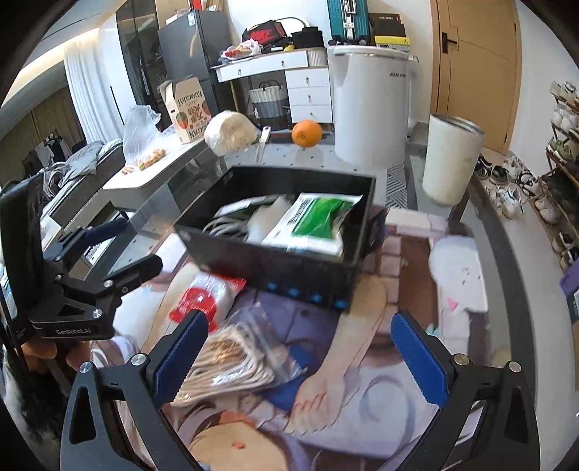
Input: Estimate depth: the white bin at pixel (449, 159). Roughly is fine.
Output: The depth is 226 millimetres.
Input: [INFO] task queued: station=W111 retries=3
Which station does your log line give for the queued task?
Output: The log line gives station W111.
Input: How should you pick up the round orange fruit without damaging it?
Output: Close your gripper gently around its sides so you don't squash it.
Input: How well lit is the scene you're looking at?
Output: Bright and evenly lit indoors
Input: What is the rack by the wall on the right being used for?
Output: Storing shoes
